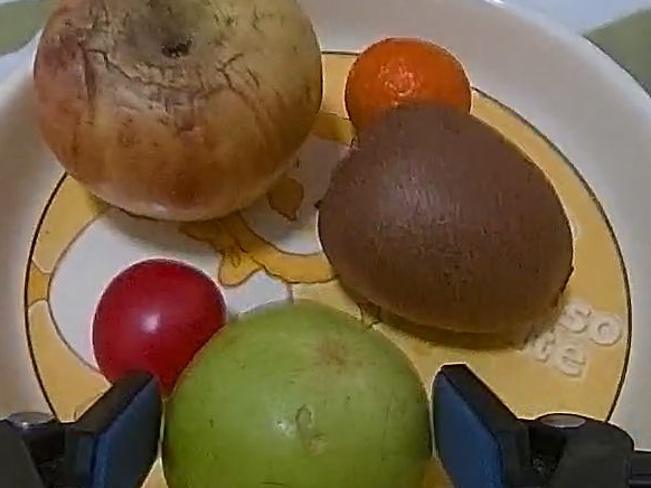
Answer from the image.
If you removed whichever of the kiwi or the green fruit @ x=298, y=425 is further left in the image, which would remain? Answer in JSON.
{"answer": "the kiwi"}
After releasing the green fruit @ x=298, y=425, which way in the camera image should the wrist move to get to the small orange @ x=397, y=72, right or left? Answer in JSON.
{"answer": "right"}
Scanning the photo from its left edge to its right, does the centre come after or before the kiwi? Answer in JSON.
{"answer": "before"}
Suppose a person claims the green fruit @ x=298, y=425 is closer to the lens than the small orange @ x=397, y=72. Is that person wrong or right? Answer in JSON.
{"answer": "right"}
